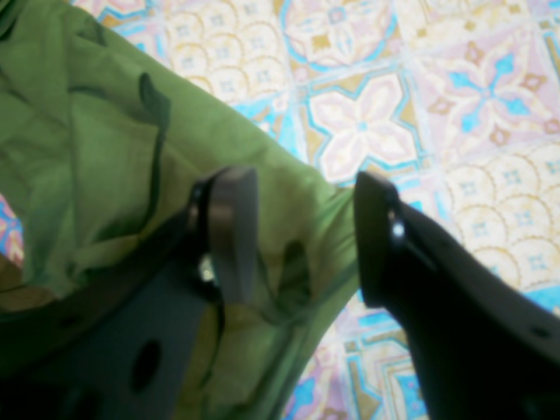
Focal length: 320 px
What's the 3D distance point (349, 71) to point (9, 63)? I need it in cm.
26.5 centimeters
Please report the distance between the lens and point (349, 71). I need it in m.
0.231 meters
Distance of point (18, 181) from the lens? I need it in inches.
9.6 inches
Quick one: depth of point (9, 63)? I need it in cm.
26.1 centimeters
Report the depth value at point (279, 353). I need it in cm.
20.7 centimeters
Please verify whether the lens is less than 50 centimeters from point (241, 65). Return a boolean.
True
